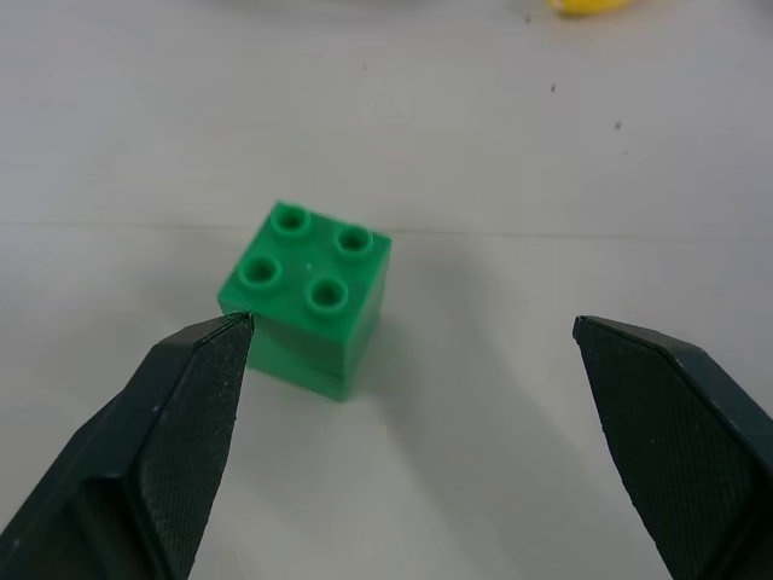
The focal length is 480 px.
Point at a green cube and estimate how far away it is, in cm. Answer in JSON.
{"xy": [309, 277], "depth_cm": 12.2}
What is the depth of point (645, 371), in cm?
7.7
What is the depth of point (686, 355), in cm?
7.3
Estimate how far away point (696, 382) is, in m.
0.07
